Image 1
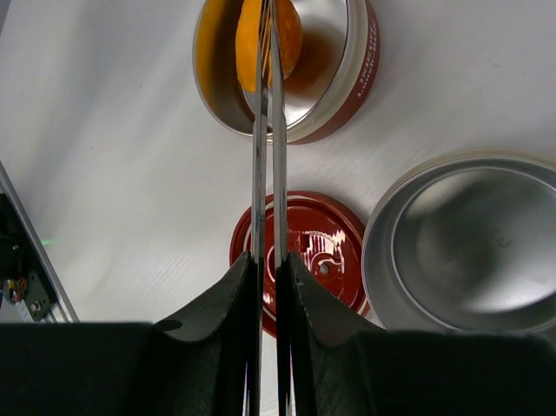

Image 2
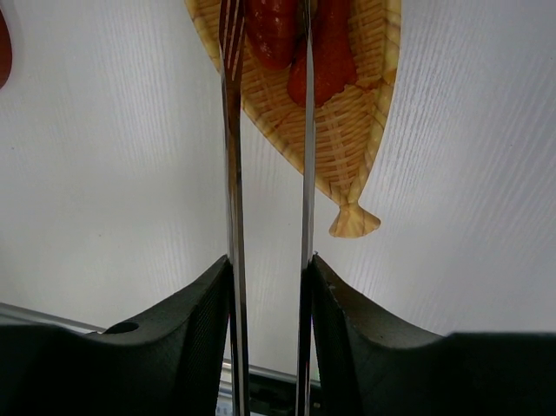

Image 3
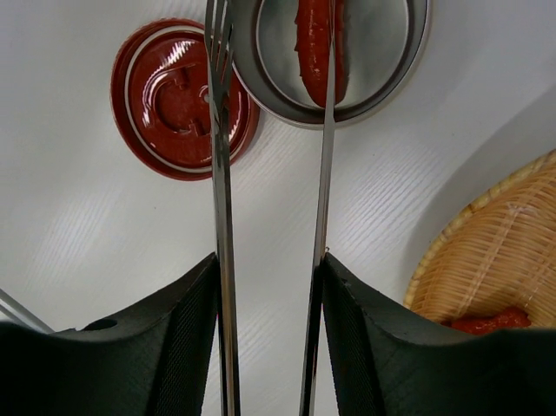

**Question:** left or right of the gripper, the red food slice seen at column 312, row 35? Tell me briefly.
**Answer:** Should be right.

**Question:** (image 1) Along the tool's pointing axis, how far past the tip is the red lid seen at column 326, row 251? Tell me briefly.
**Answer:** Something like 2.1 inches.

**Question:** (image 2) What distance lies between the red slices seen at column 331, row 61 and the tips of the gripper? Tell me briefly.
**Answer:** Estimated at 4.3 inches.

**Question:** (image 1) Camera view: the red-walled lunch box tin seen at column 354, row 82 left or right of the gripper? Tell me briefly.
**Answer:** Confirmed: right.

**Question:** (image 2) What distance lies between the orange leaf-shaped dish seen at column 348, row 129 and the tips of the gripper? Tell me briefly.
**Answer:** approx 4.0 inches

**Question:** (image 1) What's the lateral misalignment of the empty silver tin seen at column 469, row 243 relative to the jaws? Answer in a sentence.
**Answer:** I'd say 4.6 inches to the right.

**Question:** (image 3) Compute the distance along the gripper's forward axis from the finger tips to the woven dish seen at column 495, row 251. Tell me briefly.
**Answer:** About 2.1 inches, forward only.

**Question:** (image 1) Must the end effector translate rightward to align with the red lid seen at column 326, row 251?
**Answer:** yes

